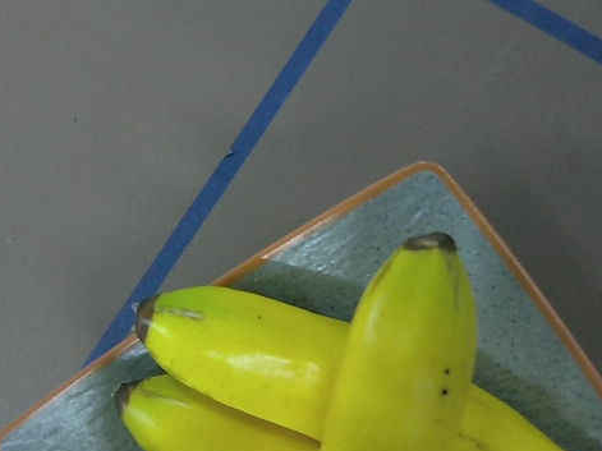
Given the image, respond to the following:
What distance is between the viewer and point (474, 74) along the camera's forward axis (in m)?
0.29

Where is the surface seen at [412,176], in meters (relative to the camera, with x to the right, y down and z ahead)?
(0.044, -0.019, 0.234)

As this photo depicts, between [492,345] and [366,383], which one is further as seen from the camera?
[492,345]

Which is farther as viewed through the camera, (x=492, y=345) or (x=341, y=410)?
(x=492, y=345)

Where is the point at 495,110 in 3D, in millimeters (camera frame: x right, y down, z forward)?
(96, -57, 288)

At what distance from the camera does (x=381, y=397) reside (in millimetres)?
179

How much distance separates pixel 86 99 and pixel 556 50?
0.24m

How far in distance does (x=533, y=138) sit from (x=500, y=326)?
105mm

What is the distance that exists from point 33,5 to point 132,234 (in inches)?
5.58

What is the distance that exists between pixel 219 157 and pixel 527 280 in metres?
0.16

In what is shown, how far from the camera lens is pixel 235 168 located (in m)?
0.31

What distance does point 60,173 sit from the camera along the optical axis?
0.32 metres

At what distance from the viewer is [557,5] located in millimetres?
286

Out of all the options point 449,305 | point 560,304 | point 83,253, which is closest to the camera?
point 449,305

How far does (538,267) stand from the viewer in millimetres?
282

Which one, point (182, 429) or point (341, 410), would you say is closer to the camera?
point (341, 410)

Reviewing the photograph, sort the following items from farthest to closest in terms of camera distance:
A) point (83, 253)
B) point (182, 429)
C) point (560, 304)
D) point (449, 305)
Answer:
point (83, 253)
point (560, 304)
point (182, 429)
point (449, 305)

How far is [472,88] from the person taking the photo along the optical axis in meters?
0.29

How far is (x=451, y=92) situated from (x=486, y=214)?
0.206 feet

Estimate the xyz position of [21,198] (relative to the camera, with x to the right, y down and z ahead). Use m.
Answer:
(-0.152, -0.015, 0.325)

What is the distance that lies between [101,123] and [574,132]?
24.3 cm

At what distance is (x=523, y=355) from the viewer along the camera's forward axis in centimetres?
22.7

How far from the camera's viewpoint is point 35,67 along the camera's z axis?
0.33m
